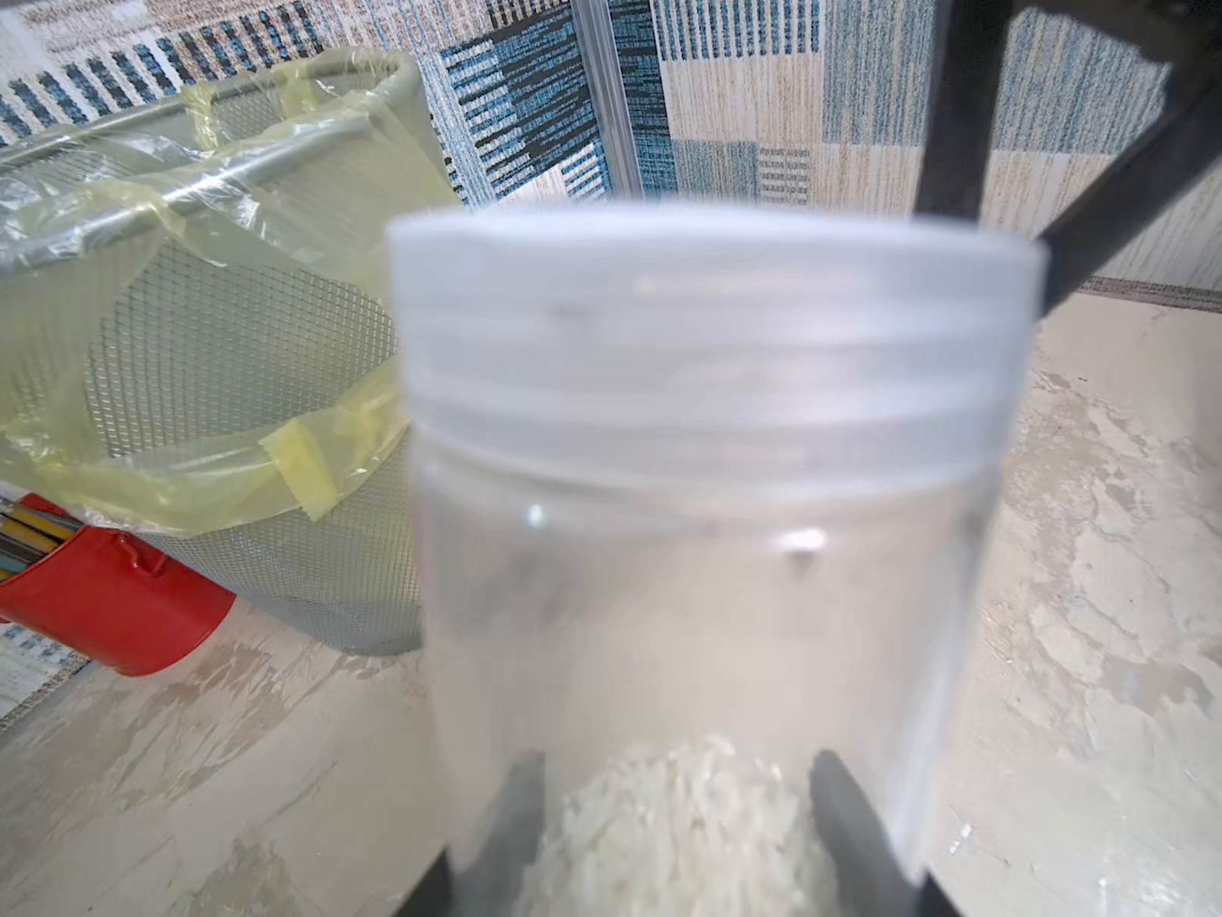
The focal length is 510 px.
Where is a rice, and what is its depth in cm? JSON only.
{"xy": [677, 861], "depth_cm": 6.9}
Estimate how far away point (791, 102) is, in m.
0.588
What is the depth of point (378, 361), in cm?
23.0
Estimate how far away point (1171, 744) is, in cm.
25.9
